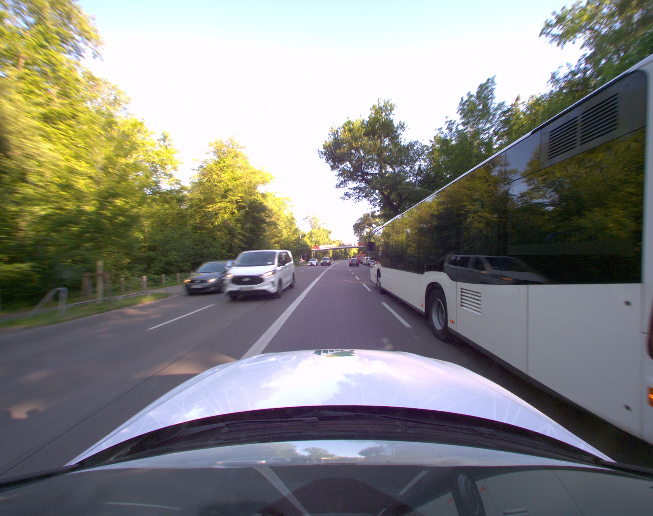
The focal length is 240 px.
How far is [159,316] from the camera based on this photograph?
274 inches

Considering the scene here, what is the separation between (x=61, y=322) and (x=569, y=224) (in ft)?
34.5

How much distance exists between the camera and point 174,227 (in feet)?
90.8

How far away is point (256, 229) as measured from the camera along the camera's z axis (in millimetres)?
35668

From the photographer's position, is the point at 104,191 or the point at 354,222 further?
the point at 354,222

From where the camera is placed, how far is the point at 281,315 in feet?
21.7

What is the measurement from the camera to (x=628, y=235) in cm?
161

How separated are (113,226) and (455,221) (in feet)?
37.8

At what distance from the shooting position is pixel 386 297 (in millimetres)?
9349

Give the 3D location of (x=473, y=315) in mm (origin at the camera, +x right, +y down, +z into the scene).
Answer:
(1951, 798, 3338)

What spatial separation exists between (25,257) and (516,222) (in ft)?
58.5

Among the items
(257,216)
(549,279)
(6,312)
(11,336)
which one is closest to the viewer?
(549,279)

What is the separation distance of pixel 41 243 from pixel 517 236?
15629mm

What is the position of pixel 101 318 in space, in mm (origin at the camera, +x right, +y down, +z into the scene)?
(-6488, 1727, 6905)

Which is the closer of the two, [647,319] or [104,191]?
[647,319]

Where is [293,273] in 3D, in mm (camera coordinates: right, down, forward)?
(-1960, 904, 12811)

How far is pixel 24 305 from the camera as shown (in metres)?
9.52

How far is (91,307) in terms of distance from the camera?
7.82 metres

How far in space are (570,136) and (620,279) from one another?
1199 millimetres

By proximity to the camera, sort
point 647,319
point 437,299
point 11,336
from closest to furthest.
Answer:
point 647,319
point 437,299
point 11,336

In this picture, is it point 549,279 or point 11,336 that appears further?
point 11,336

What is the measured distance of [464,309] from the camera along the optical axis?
3.58 metres

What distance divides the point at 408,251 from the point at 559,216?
14.1ft
